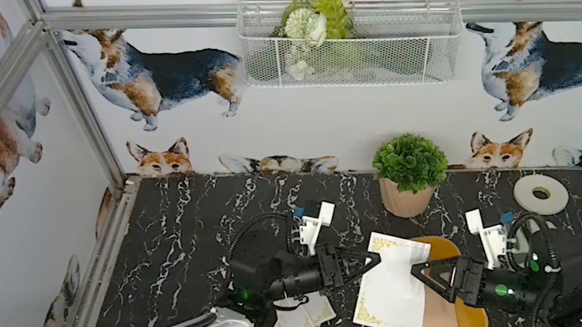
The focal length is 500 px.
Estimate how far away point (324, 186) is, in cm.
121.9
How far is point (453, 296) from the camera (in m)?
0.677
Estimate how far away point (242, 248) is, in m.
0.684
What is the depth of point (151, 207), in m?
1.188
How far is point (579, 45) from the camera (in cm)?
102.8
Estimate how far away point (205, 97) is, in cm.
110.5
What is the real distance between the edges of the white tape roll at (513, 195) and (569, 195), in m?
0.130
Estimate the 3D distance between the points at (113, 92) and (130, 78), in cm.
6.0
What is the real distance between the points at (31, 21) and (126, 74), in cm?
18.7
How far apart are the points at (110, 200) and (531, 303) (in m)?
1.021
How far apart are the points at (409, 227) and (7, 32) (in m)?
0.856
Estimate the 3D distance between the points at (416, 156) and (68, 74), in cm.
72.3
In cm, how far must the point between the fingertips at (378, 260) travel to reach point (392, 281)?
3.9
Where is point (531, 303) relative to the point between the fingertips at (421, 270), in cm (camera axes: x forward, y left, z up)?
-10.2, -12.8, -3.2
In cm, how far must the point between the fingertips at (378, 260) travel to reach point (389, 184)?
31.7
